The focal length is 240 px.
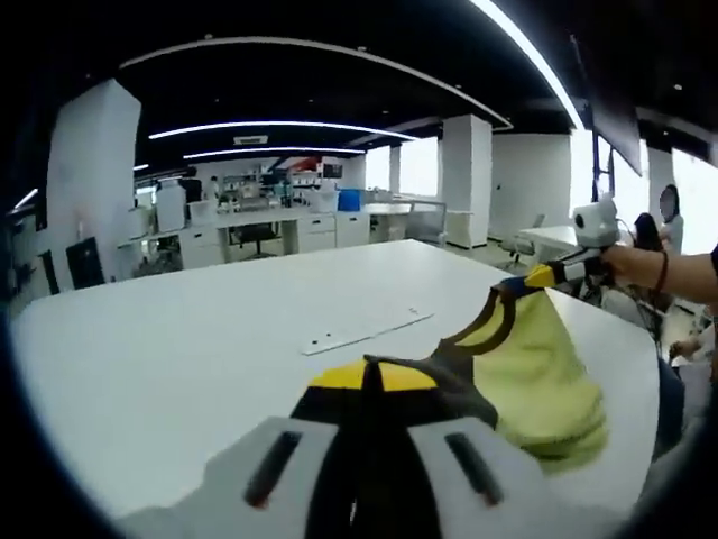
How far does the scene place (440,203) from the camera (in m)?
2.67

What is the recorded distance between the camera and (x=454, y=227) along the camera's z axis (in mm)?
3947

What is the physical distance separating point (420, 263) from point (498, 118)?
4579 mm

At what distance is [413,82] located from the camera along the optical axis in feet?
9.35

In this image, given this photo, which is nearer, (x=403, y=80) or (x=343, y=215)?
(x=343, y=215)

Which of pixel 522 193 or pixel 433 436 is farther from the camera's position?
pixel 522 193

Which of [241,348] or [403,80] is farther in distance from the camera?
[403,80]

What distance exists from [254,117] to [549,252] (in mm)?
5497

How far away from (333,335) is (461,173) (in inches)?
172.14

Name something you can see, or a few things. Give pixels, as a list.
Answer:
- desk [168,348]

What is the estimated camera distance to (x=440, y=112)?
13.274ft

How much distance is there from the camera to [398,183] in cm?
611.8

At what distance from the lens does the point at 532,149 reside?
3.63 m

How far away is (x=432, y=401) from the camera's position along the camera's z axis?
3.06 inches

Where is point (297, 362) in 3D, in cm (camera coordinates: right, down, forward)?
(-11.8, 16.0, 35.6)

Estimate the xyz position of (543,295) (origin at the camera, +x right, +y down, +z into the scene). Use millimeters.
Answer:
(251, 45, 273)

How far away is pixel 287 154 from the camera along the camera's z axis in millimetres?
6002

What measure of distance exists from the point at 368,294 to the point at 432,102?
4455mm
